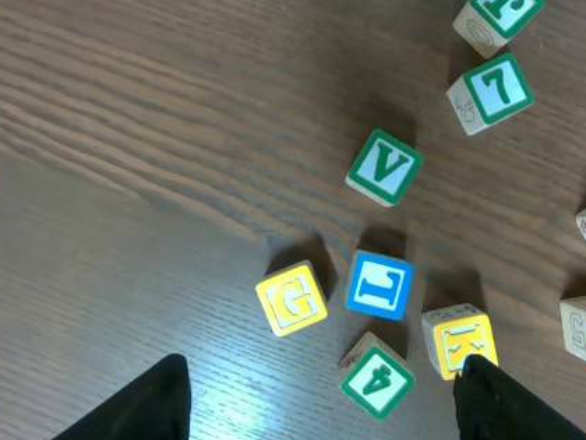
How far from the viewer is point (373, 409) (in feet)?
0.770

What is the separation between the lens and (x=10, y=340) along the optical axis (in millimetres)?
278

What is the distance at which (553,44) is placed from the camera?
25.7cm

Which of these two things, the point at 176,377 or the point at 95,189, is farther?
the point at 95,189

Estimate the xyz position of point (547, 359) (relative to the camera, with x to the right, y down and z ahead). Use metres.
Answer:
(0.151, 0.083, 0.258)

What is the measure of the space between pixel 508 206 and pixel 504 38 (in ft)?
0.305

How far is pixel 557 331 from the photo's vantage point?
10.13 inches

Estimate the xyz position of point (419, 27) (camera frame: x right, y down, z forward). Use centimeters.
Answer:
(7.5, -11.4, 26.3)

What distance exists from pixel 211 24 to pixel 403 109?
124mm

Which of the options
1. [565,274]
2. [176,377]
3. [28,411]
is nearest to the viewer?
[176,377]

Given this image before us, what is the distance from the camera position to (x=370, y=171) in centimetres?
23.4

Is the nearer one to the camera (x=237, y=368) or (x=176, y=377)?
(x=176, y=377)

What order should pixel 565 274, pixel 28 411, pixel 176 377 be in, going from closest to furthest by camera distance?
pixel 176 377
pixel 565 274
pixel 28 411

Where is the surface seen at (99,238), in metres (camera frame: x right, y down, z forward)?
(-0.114, 0.011, 0.275)

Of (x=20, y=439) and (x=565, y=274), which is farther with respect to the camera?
(x=20, y=439)

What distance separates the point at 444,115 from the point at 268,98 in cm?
10.4

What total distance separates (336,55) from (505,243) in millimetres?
149

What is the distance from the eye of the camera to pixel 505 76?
0.754 ft

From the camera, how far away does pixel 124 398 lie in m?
0.074

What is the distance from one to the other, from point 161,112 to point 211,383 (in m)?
0.163

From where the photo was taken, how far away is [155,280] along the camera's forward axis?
27.3 cm

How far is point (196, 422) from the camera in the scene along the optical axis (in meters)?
0.271

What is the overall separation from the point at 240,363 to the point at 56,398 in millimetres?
112
